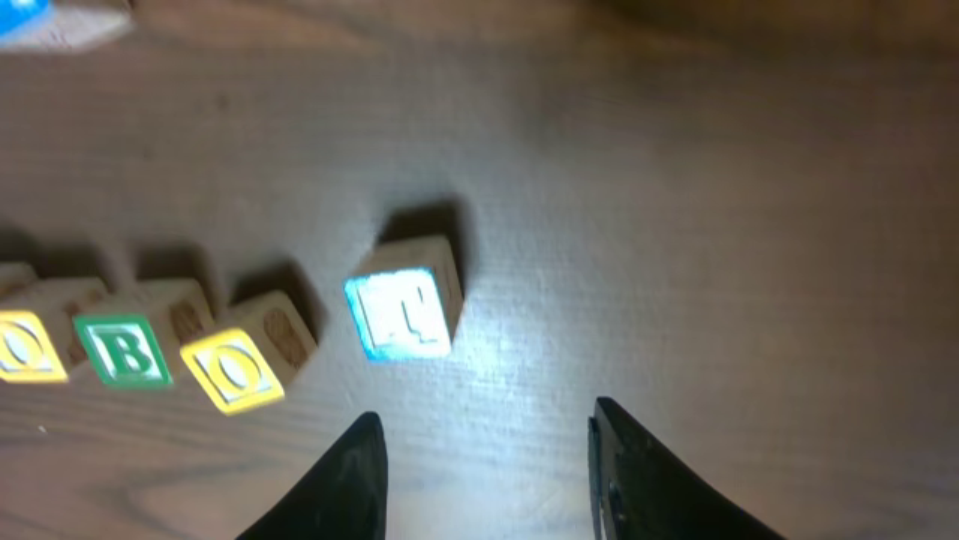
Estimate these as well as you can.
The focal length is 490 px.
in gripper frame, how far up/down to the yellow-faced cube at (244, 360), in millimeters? It's 29 millimeters down in the gripper's frame.
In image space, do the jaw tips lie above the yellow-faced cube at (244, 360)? No.
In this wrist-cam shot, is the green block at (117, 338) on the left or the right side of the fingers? Hmm, left.
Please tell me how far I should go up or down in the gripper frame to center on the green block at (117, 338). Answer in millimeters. Move the gripper 24 millimeters down.
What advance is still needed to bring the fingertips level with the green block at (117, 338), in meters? Close to 0.074 meters.
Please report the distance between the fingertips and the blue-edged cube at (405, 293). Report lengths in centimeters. Looks like 6.7 centimeters.
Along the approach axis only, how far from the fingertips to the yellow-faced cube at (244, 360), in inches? 2.7 inches in the pointing direction.
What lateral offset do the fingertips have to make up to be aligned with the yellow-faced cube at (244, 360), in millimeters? Looks like 81 millimeters to the left.
